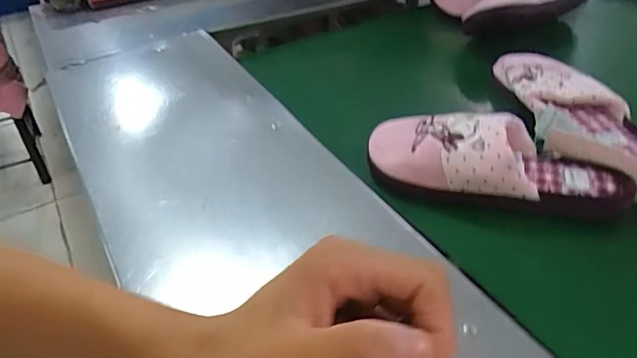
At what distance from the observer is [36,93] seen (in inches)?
79.38

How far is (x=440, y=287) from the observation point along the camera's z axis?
0.21 metres

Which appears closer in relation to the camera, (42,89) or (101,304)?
(101,304)

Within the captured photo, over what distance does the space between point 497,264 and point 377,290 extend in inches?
11.95

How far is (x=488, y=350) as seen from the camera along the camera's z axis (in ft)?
1.15

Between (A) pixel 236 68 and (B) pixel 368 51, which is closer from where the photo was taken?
(A) pixel 236 68

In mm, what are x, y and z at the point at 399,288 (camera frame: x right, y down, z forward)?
(35, 48, 218)

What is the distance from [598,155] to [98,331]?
1.543 ft

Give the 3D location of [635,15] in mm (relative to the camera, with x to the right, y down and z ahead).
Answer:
(592, -306, 902)

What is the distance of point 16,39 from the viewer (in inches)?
87.32

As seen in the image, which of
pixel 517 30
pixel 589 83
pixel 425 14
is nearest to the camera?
pixel 589 83

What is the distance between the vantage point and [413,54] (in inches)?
35.24

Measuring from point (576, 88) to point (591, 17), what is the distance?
0.45 m

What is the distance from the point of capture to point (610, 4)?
891mm

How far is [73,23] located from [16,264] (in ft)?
2.07

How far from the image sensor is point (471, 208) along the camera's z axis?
0.48 meters

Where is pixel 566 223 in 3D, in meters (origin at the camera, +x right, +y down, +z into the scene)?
(0.230, 0.041, 0.458)

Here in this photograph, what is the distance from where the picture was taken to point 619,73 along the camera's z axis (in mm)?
1025

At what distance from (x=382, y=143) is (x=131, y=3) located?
1.945ft

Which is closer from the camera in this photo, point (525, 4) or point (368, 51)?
point (525, 4)

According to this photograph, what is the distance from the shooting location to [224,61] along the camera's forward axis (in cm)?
70.0

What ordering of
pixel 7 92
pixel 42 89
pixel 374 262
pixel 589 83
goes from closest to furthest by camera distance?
pixel 374 262, pixel 589 83, pixel 7 92, pixel 42 89

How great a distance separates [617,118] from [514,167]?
20.9 cm
